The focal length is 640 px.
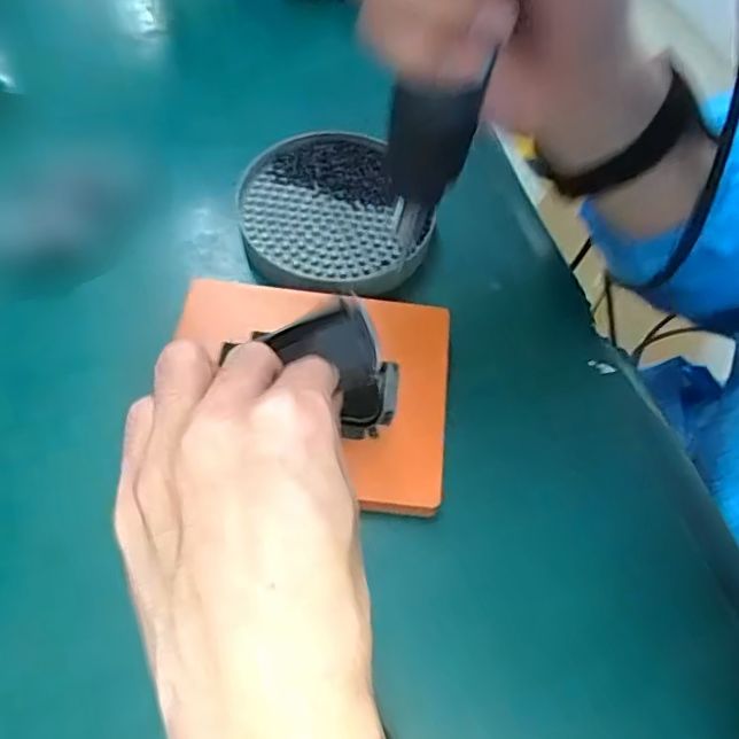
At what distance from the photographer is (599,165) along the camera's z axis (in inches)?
10.70

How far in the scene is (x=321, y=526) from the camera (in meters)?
0.182

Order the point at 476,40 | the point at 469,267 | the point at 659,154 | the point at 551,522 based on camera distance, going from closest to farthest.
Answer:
the point at 476,40, the point at 659,154, the point at 551,522, the point at 469,267

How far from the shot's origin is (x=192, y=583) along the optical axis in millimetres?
179

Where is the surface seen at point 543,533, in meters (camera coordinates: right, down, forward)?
(0.085, 0.080, 0.311)

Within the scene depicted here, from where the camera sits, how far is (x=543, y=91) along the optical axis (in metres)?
0.225

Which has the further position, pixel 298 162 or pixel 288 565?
pixel 298 162

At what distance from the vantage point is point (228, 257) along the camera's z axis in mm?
370

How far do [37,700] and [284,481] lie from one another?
0.570 ft

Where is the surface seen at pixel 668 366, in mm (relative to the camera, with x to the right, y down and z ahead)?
(220, -2, 469)

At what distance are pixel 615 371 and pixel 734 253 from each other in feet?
0.270

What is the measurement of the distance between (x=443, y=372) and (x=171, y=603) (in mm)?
189

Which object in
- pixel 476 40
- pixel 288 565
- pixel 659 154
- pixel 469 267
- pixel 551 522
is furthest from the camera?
pixel 469 267

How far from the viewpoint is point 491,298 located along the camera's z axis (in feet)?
1.213

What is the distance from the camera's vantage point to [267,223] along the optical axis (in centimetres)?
37.1

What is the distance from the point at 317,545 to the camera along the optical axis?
0.180m

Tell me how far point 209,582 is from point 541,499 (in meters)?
0.193

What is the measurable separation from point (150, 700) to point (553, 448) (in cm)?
22.3

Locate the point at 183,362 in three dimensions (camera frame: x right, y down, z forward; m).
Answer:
(-0.064, -0.003, 0.220)

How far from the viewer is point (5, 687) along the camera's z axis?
26.2 cm

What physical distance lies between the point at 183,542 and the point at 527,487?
19.2cm

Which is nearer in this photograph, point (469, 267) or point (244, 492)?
point (244, 492)

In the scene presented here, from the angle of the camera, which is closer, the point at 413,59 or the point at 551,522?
the point at 413,59
